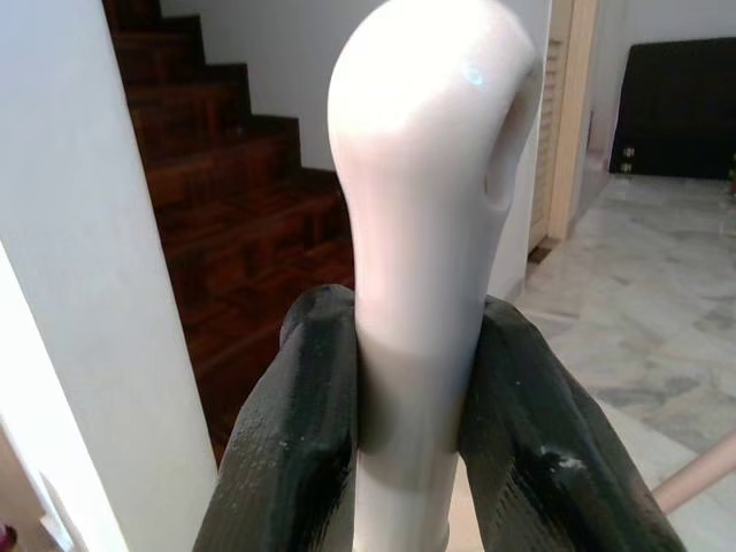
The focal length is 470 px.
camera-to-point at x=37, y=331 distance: 46 cm
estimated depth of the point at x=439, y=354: 7 cm
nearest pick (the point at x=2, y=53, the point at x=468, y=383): the point at x=468, y=383
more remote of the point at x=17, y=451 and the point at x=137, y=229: the point at x=17, y=451
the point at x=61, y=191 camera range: 45 cm
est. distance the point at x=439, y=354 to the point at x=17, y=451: 110 cm
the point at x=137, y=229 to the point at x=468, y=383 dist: 53 cm
